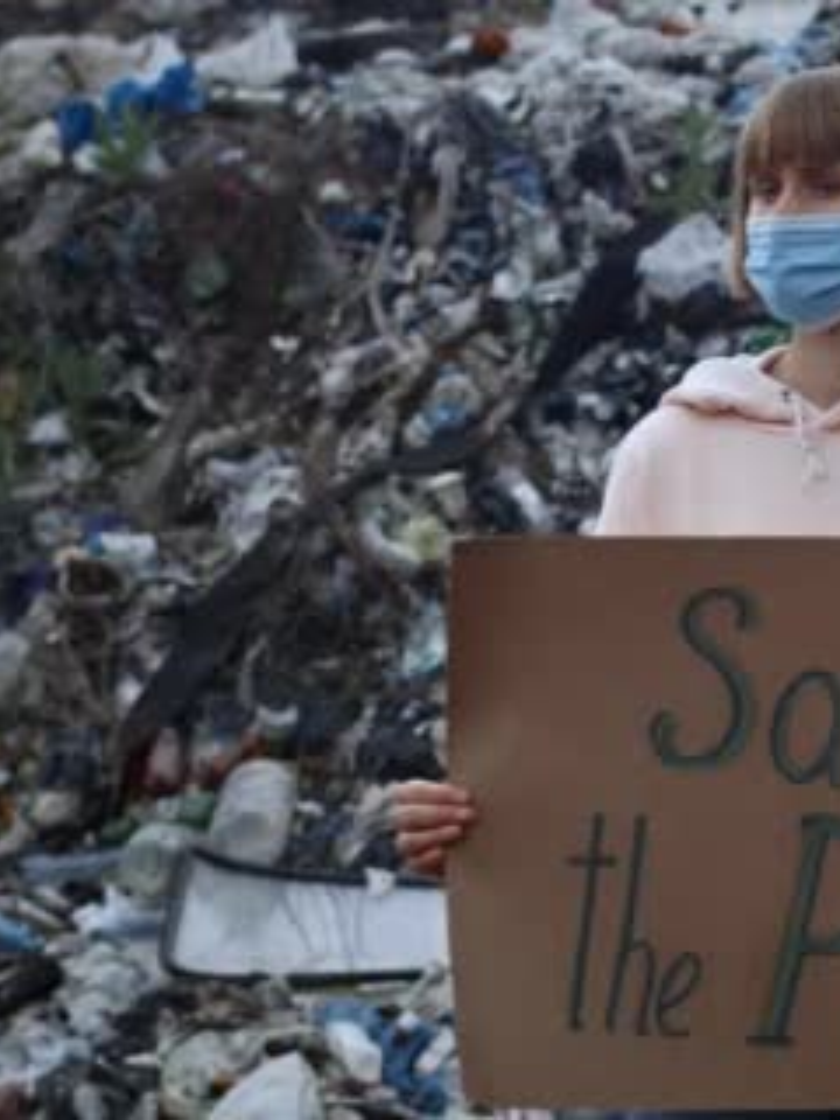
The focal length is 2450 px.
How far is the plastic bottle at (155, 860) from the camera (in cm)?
437.9
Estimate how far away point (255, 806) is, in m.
4.445
